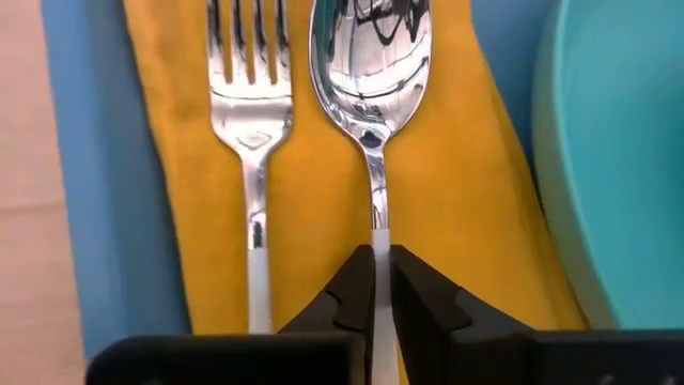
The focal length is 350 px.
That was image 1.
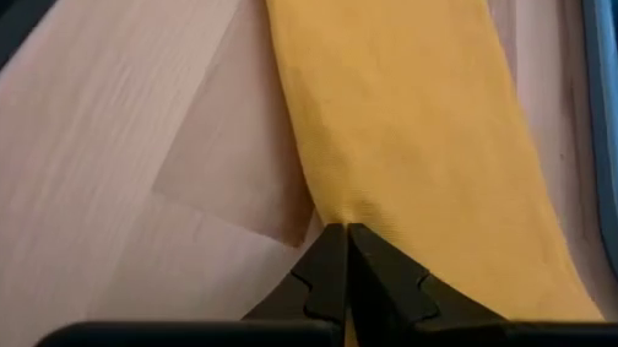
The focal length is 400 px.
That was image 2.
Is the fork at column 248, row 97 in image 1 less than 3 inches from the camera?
no
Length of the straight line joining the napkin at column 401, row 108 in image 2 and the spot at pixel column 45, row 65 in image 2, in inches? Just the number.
4.5
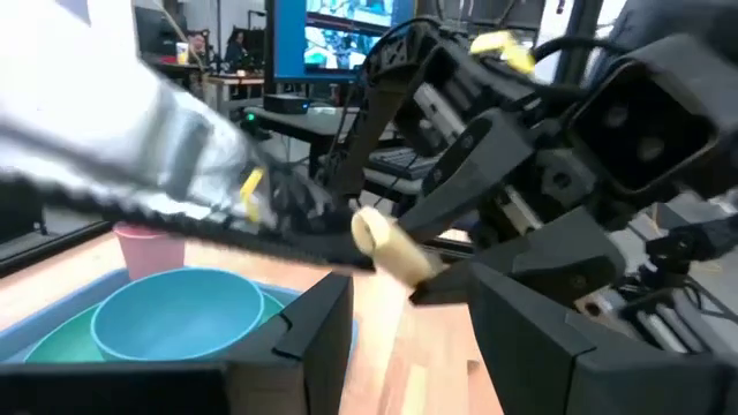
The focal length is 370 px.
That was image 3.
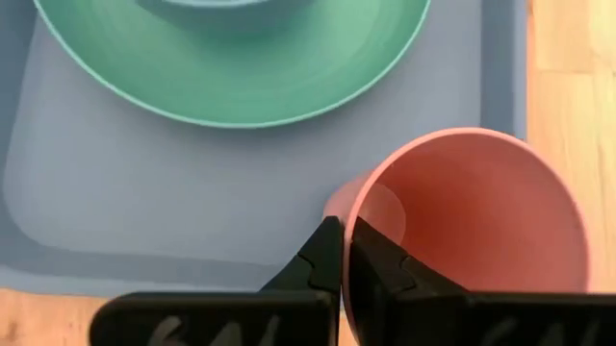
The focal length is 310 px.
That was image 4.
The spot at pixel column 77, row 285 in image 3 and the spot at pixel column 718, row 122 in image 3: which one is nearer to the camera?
spot at pixel column 718, row 122 in image 3
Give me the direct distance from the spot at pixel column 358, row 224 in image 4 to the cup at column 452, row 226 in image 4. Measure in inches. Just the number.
2.9
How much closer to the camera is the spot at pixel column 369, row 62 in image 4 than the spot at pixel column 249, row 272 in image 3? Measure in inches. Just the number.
16.0
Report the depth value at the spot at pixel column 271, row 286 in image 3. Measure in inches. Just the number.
21.4
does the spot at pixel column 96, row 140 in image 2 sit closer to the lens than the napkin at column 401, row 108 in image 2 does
yes
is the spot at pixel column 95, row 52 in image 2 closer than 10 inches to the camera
yes
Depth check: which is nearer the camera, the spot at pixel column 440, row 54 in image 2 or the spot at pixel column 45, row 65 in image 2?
spot at pixel column 45, row 65 in image 2
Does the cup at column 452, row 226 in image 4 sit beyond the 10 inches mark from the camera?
no
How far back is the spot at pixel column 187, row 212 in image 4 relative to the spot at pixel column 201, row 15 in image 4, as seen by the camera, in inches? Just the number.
2.4
